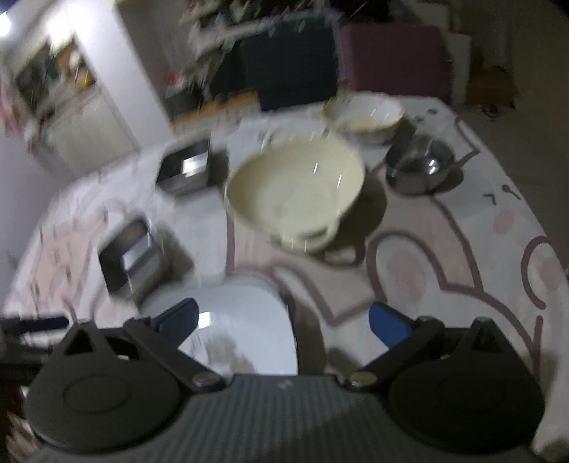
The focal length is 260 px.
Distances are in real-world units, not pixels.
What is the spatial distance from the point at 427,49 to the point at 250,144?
1.74 m

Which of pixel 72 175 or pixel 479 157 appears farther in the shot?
pixel 72 175

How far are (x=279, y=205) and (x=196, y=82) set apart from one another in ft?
6.89

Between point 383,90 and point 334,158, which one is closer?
point 334,158

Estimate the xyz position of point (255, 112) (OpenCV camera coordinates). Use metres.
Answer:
(-0.233, -1.040, 1.933)

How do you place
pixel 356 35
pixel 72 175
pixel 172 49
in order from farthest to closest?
pixel 172 49 > pixel 356 35 > pixel 72 175

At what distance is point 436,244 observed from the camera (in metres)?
0.28

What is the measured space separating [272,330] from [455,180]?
0.33m

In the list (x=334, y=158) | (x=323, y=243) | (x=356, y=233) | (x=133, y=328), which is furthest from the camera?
(x=334, y=158)

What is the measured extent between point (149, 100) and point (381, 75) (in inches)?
70.14

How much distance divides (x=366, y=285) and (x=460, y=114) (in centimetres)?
221.9

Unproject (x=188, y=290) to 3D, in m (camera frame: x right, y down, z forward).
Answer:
(-0.124, 0.061, 0.320)

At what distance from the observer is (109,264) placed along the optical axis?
346mm

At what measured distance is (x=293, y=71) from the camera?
94.7 centimetres

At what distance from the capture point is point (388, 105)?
42.0cm

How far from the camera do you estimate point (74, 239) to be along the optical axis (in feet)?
1.54

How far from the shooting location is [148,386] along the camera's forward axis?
0.05 m

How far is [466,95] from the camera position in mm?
1661

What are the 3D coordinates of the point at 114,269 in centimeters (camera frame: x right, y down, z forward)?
(-26.5, 4.2, 34.7)

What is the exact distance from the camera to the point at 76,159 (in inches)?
80.72

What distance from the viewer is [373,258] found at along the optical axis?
287mm

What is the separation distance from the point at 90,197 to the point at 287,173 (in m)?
0.55

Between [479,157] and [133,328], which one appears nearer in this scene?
[133,328]
